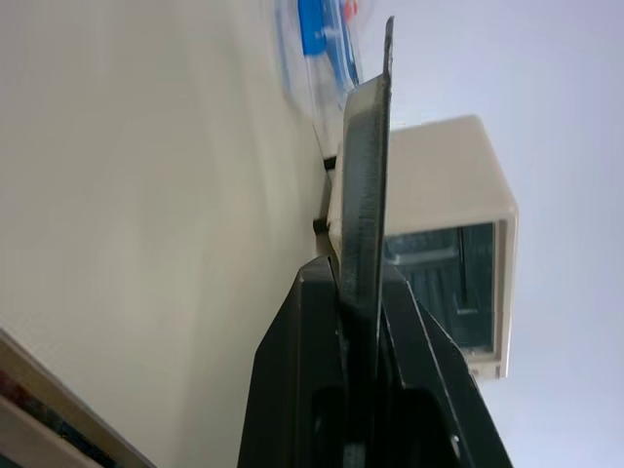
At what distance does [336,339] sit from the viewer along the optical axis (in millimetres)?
61

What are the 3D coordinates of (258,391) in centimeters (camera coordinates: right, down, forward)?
(-0.8, 2.5, 6.0)

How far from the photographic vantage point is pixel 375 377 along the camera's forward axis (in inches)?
2.37

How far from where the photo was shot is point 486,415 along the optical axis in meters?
0.058

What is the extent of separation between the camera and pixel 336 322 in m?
0.064

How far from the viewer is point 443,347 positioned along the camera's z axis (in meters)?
0.063

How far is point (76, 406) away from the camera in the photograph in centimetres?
9.4

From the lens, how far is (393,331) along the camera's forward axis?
2.48 inches

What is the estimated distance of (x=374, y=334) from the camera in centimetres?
6.1

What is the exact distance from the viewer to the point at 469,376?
61mm
